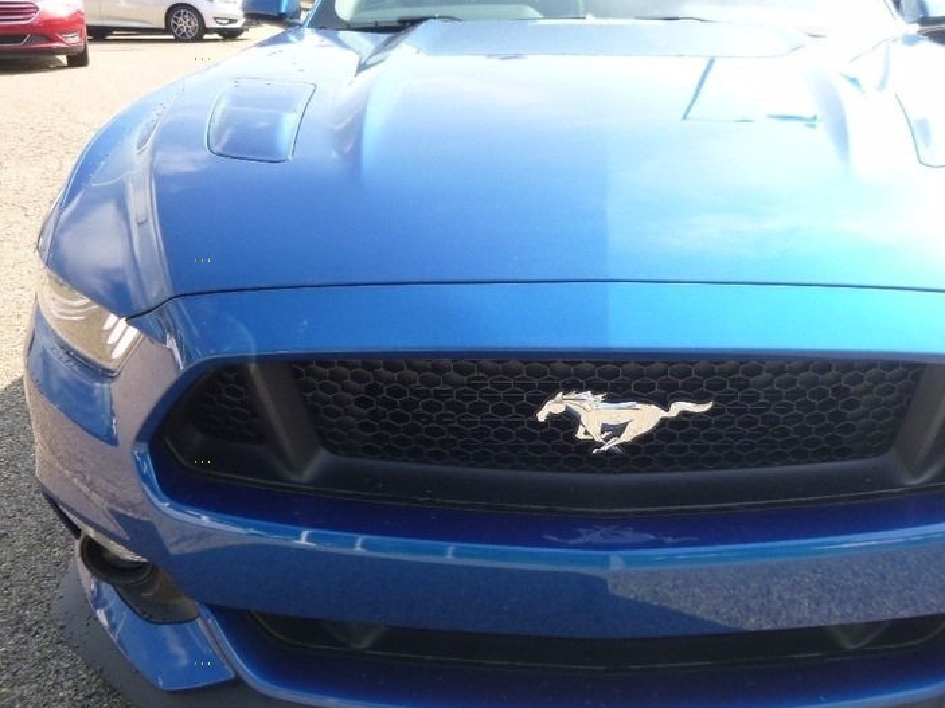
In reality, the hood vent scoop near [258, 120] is 0.22 m wide.
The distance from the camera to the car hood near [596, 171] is 2.63 m.
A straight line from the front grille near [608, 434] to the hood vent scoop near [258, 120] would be 1.04 m long.
